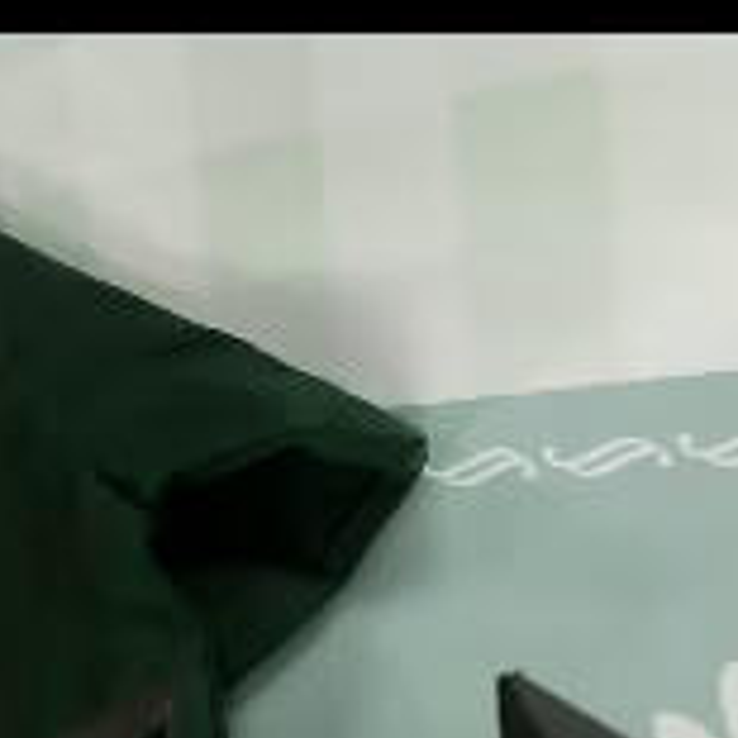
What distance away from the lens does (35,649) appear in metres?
0.352

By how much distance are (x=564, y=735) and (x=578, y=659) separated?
0.462 feet

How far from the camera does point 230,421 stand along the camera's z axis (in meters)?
0.311

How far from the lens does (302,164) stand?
1.048ft

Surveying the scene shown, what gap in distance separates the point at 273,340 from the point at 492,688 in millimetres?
120

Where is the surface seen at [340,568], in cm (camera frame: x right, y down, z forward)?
(-0.8, 5.9, 31.8)

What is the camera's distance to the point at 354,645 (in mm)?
320

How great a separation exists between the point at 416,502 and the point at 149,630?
99 millimetres

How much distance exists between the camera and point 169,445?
1.052 ft

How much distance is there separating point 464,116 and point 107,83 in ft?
0.371

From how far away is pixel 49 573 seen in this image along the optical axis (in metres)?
0.349

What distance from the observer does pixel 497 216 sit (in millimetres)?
300

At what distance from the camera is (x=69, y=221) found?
0.348m

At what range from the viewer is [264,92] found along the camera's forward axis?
0.323 meters

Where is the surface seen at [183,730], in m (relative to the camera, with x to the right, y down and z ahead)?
(-0.058, 0.114, 0.332)

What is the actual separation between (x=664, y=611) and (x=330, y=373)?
11.4 centimetres

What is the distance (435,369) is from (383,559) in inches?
2.27

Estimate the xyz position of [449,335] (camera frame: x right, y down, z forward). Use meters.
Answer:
(0.022, -0.009, 0.306)
